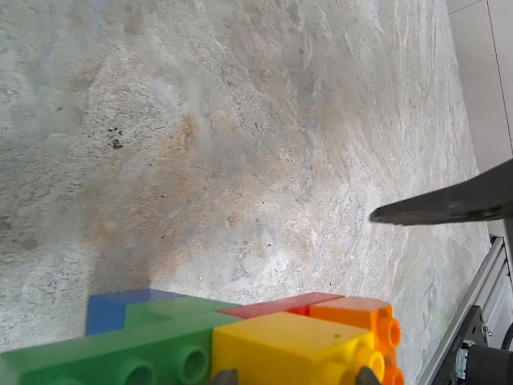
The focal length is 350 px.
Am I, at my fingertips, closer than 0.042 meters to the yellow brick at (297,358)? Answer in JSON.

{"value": true}

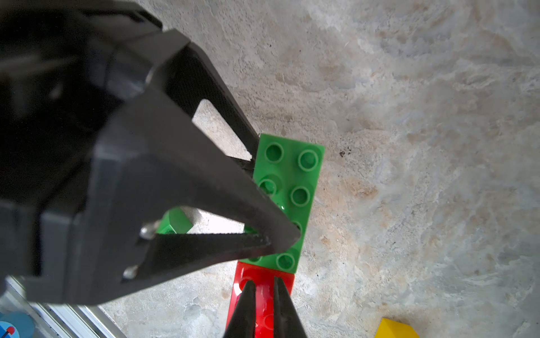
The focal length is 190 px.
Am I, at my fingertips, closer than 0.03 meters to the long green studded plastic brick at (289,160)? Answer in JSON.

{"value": false}

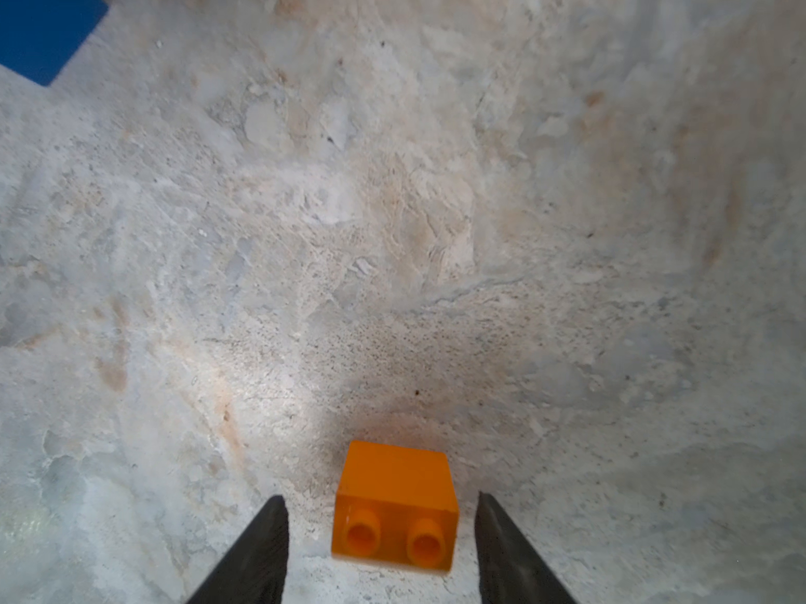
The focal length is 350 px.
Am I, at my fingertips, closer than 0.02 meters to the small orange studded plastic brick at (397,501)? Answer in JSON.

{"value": true}

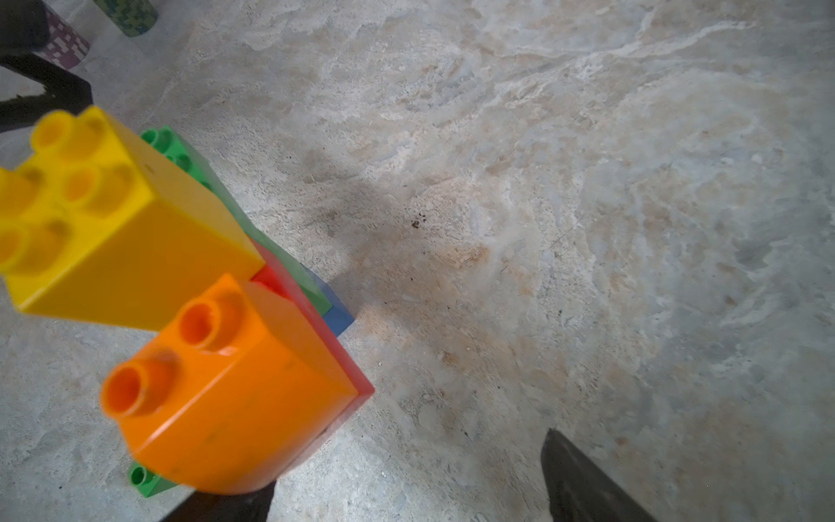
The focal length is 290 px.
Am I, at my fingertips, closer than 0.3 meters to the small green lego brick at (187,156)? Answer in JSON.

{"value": true}

